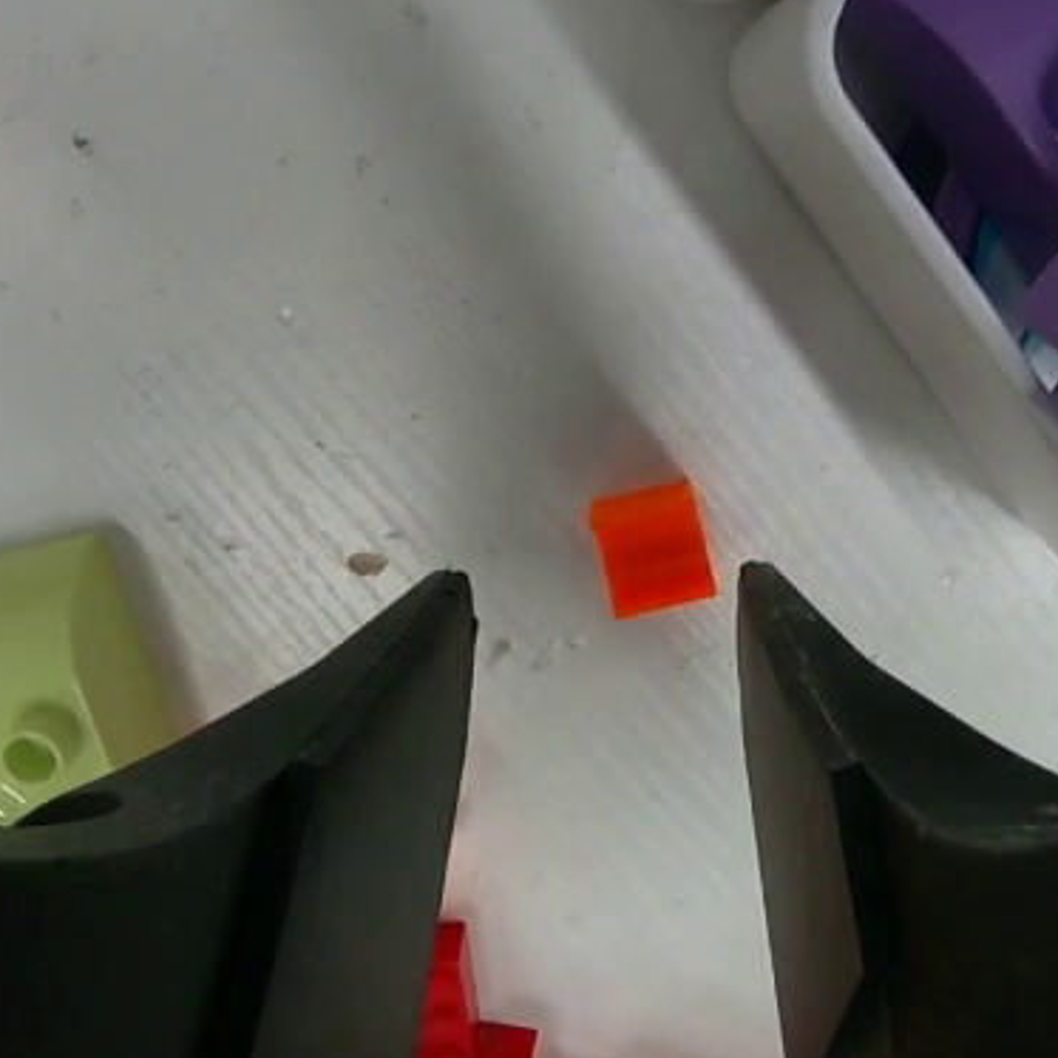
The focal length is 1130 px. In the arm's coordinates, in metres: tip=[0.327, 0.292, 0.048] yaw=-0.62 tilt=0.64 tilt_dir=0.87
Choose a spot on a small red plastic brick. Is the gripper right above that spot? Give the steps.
Small red plastic brick: pixel (648, 531)
Where the gripper would land: (602, 549)
Gap right in the picture ≈ 0.007 m
Gap up in the picture ≈ 0.002 m
Picture right, in the arm's axes = (cos(yaw), sin(yaw)) = (cos(-0.62), sin(-0.62)) = (0.814, -0.581)
Picture up, in the arm's axes = (-sin(yaw), cos(yaw)) = (0.581, 0.814)
Move = gap right * picture right + gap up * picture up = 0.007 * (0.814, -0.581) + 0.002 * (0.581, 0.814) = (0.007, -0.002) m
Target = tip + move = (0.327, 0.292) + (0.007, -0.002) = (0.334, 0.290) m
Length of the move = sqrt(0.007^2 + (-0.002)^2) = 0.007 m
Lined up (within 0.02 m)? 0.007 < 0.02, so yes
